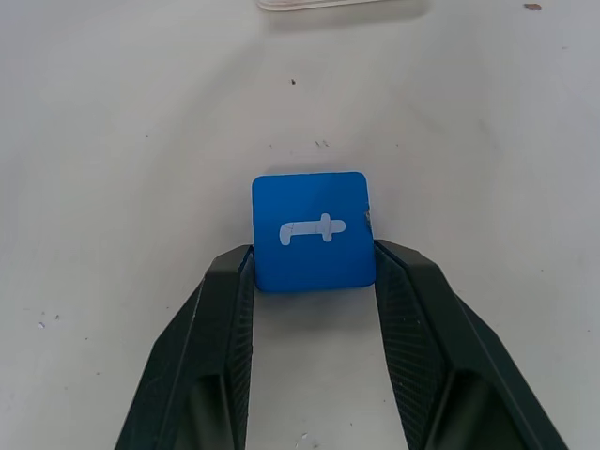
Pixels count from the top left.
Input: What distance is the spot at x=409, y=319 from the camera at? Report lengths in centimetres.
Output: 7.1 centimetres or so.
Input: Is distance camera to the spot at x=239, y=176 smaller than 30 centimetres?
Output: Yes
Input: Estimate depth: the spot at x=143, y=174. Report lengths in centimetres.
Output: Looks like 11.3 centimetres.
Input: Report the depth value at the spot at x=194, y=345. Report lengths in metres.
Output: Looks like 0.063 metres.
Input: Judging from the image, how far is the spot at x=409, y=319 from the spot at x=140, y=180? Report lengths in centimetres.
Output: ~8.7 centimetres
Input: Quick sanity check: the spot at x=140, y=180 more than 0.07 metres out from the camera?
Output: Yes
